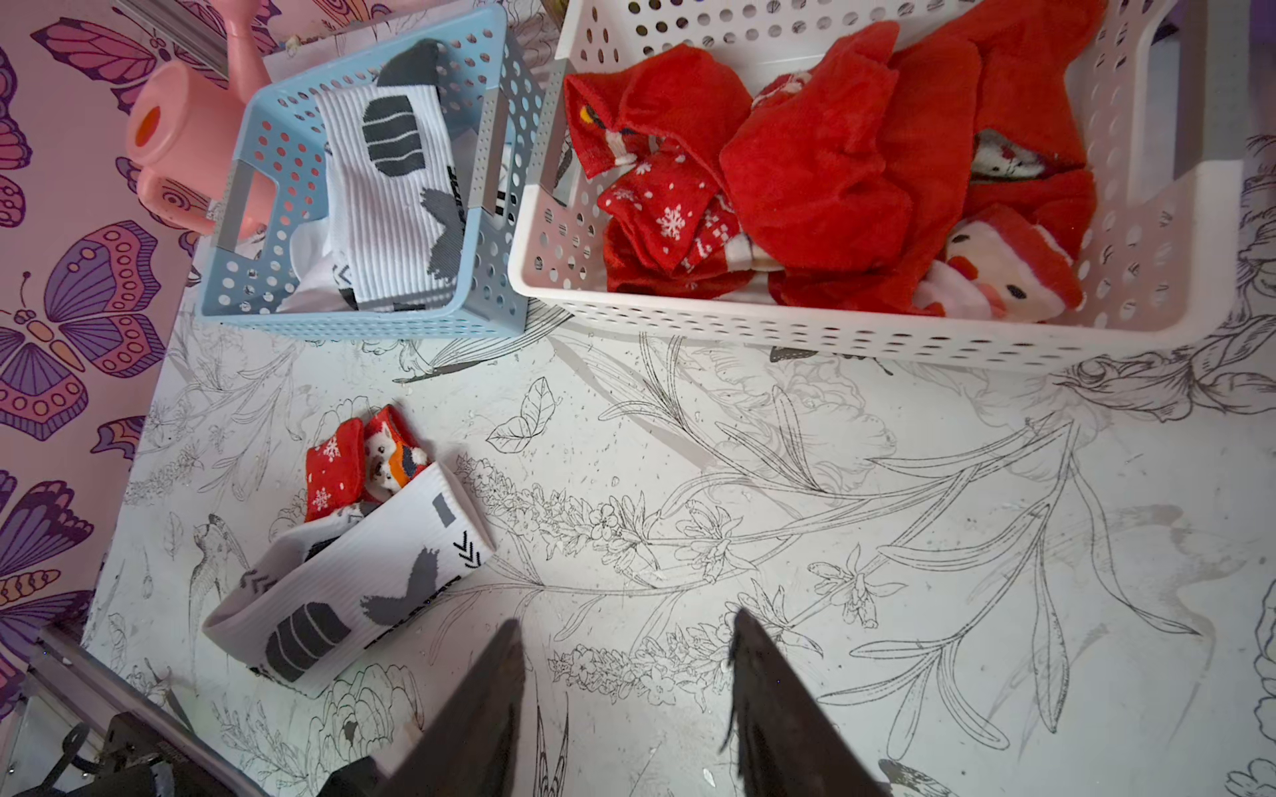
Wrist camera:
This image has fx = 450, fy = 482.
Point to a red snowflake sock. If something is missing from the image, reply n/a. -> (x=336, y=467)
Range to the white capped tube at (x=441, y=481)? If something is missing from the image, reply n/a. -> n/a
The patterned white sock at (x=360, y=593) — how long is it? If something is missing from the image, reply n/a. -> Maybe 21cm.
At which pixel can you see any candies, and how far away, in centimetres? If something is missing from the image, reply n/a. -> n/a
